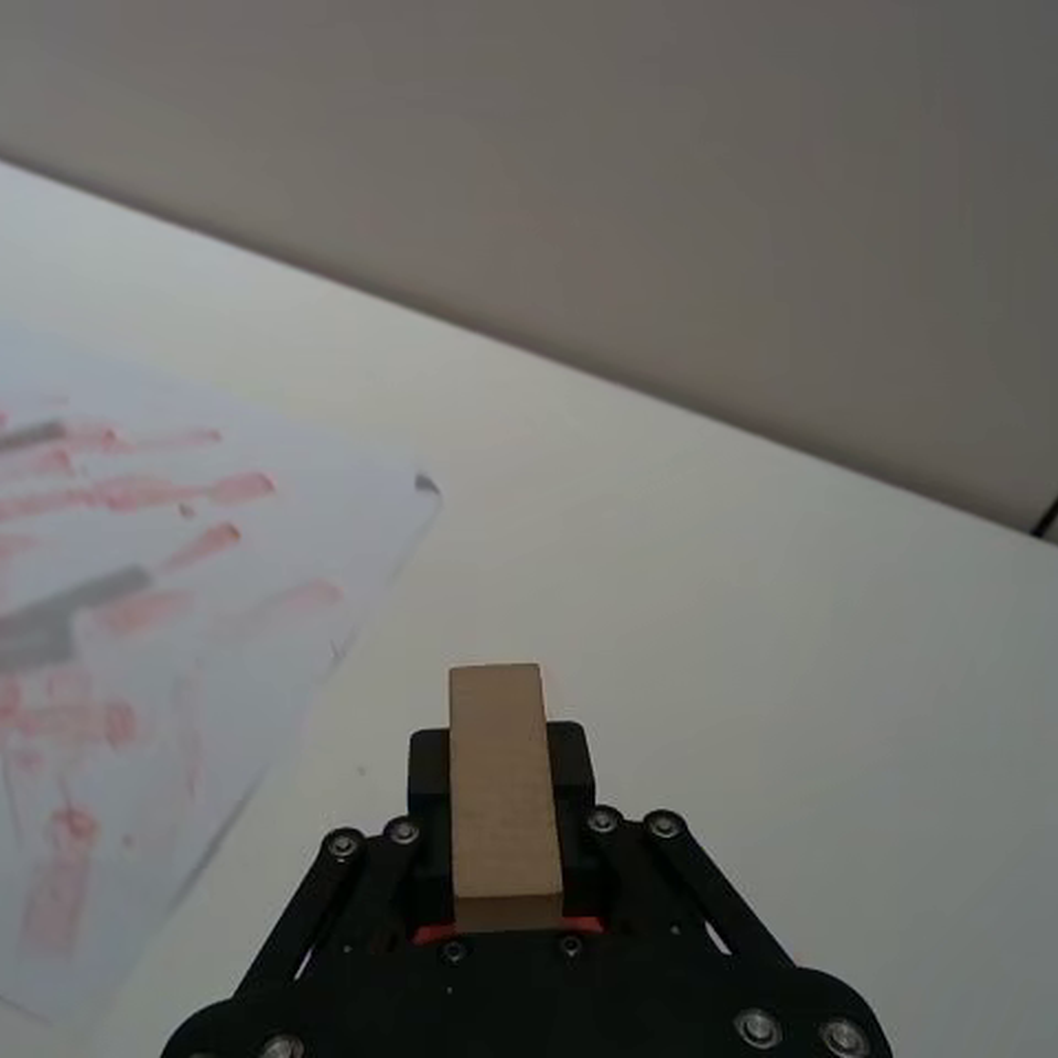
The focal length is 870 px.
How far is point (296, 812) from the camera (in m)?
0.236
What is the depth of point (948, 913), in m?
0.240
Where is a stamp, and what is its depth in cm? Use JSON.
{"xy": [503, 785], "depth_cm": 14.6}
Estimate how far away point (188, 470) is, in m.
0.318
